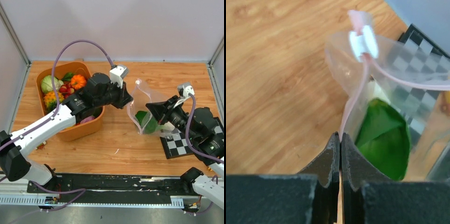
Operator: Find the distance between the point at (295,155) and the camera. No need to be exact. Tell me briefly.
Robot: Somewhere near 15 inches.
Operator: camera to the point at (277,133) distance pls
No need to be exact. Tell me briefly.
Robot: It's 15 inches away.
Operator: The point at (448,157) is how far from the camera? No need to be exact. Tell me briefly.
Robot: It's roughly 19 inches from the lens.
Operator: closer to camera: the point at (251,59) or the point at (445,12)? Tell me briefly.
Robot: Pretty sure it's the point at (251,59).
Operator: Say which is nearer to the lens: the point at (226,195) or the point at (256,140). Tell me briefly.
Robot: The point at (226,195).
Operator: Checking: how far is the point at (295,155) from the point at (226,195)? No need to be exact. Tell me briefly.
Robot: Around 15 inches, point to point.
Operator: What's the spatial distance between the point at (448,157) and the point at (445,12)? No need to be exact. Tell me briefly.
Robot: Around 16 inches.
